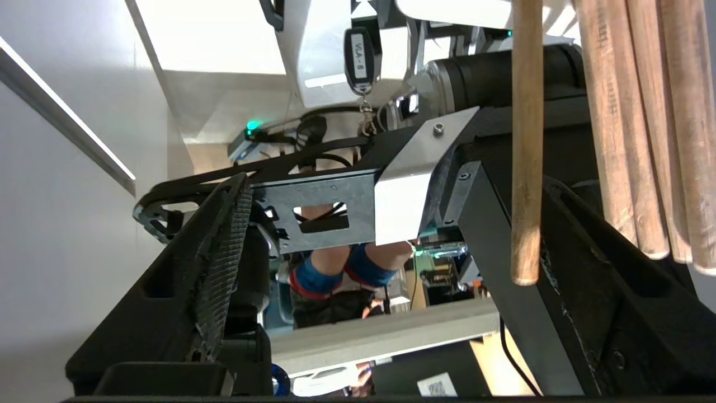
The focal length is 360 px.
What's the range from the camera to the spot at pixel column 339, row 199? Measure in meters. 0.337m or so.
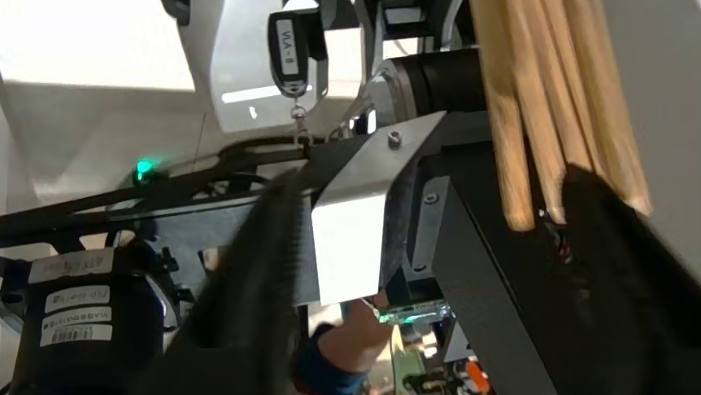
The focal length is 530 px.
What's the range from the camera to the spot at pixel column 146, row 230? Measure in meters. 0.342m or so.
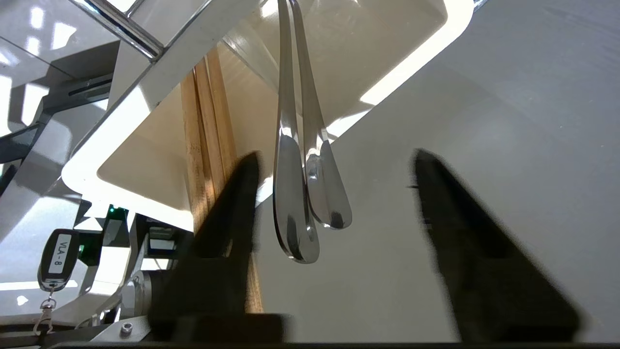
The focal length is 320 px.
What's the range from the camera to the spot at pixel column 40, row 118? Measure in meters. 0.391m or so.
